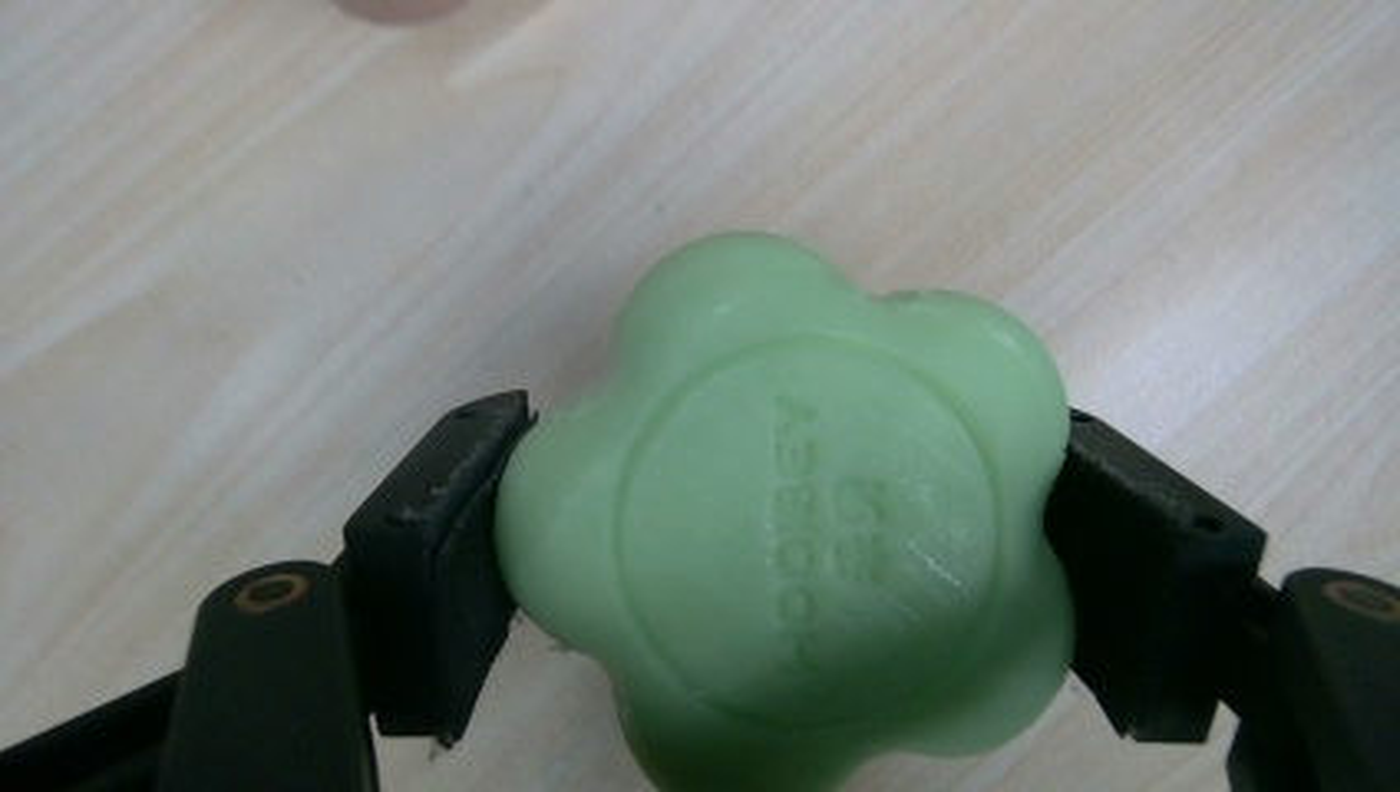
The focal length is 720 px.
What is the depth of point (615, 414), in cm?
7.2
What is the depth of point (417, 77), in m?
0.14
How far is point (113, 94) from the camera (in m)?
0.14
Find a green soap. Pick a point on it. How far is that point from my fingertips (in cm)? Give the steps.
Where the fingertips would meet: pixel (761, 444), depth ≈ 11.4 cm
Green soap: pixel (770, 539), depth ≈ 7.1 cm
Ahead = object depth − fingertip depth = 7.1 − 11.4 = -4.3 cm
Right of the fingertips ≈ -0.3 cm
Down from the fingertips ≈ 0.7 cm
Distance = √(ahead² + right² + down²) = √((-4.3)² + (-0.3)² + 0.7²) = 4.4 cm
